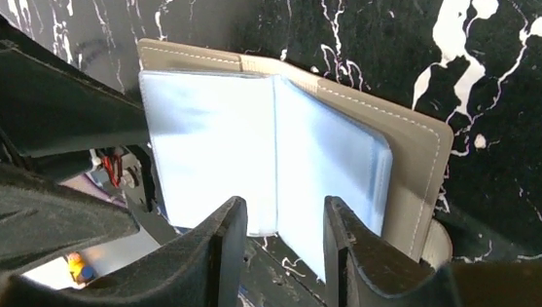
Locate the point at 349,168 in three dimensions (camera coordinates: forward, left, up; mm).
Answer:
(167, -32, -6)

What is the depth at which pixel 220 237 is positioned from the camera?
0.105 m

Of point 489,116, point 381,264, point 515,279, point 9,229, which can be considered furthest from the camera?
point 9,229

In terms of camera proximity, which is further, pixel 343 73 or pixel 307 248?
pixel 307 248

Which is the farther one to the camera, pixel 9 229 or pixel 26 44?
pixel 26 44

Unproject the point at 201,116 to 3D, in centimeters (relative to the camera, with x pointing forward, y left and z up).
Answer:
(20.0, 3.2, 1.7)

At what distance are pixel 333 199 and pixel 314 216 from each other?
59 mm

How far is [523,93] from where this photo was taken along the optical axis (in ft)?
0.382

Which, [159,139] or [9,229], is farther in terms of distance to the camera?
[159,139]

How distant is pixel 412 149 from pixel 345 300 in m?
0.082

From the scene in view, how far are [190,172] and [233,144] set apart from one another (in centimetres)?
3.0

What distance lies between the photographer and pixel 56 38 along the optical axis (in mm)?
398

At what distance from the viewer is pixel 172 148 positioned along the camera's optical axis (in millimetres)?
212

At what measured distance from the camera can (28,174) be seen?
15.4cm

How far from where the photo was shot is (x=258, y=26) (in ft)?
0.622

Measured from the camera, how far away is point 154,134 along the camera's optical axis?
0.209 m

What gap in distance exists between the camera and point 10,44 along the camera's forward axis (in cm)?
18.9

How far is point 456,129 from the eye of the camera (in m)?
0.137

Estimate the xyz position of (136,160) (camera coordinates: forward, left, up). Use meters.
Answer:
(0.371, 0.114, -0.006)

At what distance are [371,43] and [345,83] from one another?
0.069ft

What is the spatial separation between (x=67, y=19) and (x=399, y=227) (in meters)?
0.322

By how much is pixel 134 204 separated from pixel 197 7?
10.51 inches

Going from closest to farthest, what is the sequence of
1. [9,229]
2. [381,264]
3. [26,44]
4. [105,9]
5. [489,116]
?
[381,264]
[489,116]
[9,229]
[26,44]
[105,9]
